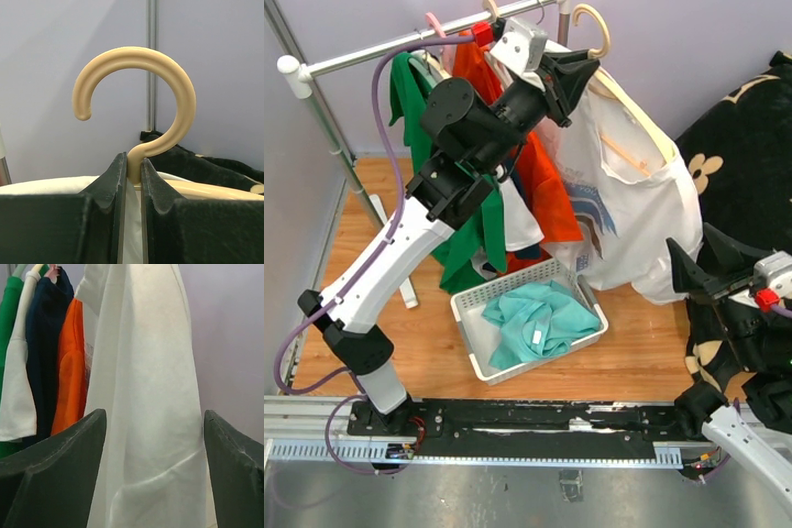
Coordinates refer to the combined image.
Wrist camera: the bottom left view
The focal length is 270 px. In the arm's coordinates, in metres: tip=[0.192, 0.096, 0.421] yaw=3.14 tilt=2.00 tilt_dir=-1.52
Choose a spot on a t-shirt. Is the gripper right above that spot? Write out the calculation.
T-shirt: at (147, 376)
Spot straight below the gripper: (154, 416)
Offset right in the image: about -0.006 m
Offset up in the image: about -0.001 m
Image right, in the arm's axes = (cos(yaw), sin(yaw)) = (cos(3.14), sin(3.14)) = (-1.000, 0.002)
Image up, in the arm's axes = (-sin(yaw), cos(yaw)) = (-0.002, -1.000)
Move = offset right * image right + offset up * image up = -0.006 * (-1.000, 0.002) + (-0.001) * (-0.002, -1.000) = (0.006, 0.001) m
Goal = tip + move = (0.192, 0.096) + (0.006, 0.001) = (0.198, 0.097) m
Distance to move = sqrt(0.006^2 + 0.001^2) = 0.006 m
Lined up (within 0.02 m)? 0.006 < 0.02, so yes
